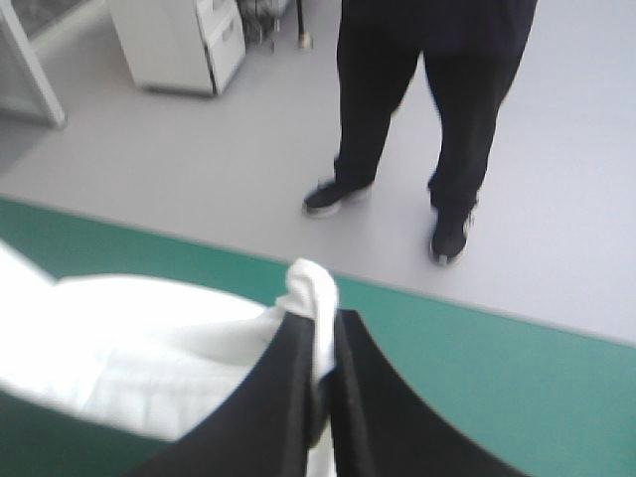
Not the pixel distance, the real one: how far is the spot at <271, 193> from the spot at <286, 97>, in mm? 631 millimeters
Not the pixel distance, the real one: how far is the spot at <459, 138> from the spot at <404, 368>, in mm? 839 millimeters
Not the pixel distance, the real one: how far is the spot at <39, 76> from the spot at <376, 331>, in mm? 2002 millimeters
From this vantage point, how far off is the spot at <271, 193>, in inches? 71.0 inches
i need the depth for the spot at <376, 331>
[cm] 53.7 centimeters
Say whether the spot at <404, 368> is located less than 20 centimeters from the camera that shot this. no
